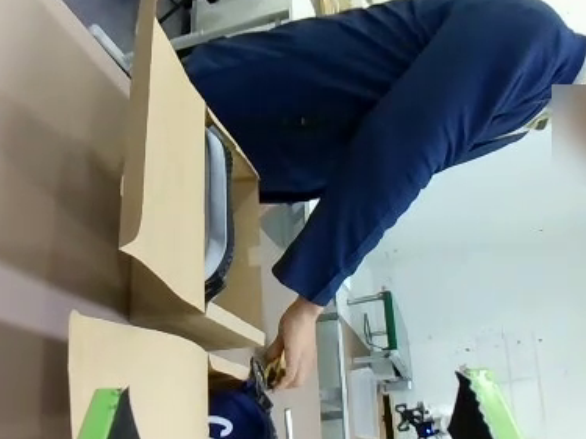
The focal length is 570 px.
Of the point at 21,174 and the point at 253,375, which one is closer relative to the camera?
the point at 21,174

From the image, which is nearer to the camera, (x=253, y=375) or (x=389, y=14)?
(x=253, y=375)

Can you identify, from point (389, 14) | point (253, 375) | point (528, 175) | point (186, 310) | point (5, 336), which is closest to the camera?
point (5, 336)

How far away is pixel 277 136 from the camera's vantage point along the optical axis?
83.6 cm

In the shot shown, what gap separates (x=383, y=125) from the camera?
0.690m

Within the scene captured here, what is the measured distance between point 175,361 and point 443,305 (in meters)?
3.822

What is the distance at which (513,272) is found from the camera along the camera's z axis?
3.931 meters

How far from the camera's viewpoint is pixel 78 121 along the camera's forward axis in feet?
1.686

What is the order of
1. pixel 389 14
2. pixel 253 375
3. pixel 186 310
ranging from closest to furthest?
pixel 186 310, pixel 253 375, pixel 389 14

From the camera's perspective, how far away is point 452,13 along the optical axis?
0.723 metres

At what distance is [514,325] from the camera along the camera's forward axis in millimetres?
3754

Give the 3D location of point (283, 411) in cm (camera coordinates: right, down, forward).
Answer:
(-1.5, 34.5, 98.0)

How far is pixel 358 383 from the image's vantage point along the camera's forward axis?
2.538 m

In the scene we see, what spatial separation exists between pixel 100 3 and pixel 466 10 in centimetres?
178.6

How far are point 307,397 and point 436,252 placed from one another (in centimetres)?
328.0

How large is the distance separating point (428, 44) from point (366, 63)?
0.092 m

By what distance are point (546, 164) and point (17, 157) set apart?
11.702 feet

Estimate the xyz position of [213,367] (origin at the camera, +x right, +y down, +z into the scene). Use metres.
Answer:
(-0.077, 0.143, 0.531)

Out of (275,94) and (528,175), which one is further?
(528,175)

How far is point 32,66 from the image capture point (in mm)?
451

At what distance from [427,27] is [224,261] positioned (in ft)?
1.418

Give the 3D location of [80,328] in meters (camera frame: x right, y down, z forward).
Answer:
(-0.137, 0.070, 0.345)

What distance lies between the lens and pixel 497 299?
3.894m
